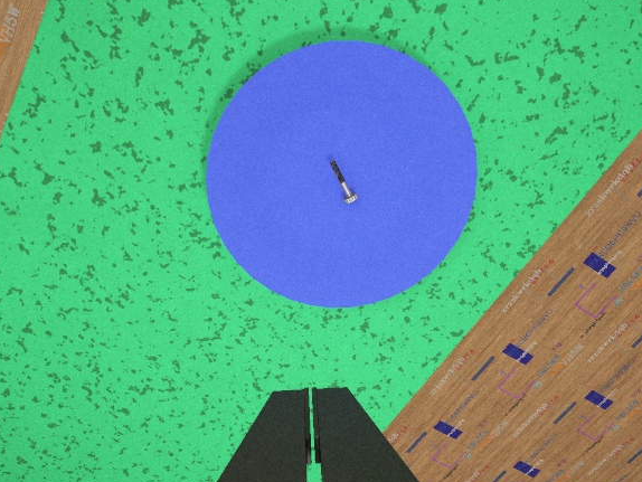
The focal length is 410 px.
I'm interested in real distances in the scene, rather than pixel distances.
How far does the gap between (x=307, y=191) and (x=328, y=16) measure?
15.7 cm

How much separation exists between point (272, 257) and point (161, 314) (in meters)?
0.15

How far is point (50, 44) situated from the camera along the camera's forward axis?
13.91 inches

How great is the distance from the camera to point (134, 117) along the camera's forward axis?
1.241 feet

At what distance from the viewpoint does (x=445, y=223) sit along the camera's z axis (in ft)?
1.34

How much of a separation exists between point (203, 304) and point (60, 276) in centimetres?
15.2

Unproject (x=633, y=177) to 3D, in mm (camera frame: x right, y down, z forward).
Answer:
(796, -162, 1066)

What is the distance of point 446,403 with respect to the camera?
130.2 cm

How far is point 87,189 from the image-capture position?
0.40 m

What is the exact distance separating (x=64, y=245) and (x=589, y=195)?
1.17m

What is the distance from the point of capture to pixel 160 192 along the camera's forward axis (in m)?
0.41

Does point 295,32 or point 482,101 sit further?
point 482,101

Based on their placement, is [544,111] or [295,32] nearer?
[295,32]

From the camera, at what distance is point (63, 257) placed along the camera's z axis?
16.70 inches

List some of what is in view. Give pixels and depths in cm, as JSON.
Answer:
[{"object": "bolt", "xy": [343, 183], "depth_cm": 39.5}, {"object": "plate", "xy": [377, 156], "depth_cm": 39.7}]

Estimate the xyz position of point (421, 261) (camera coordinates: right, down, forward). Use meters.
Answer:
(0.102, 0.021, 0.422)

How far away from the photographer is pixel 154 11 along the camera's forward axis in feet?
1.14

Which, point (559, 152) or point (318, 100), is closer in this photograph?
point (318, 100)
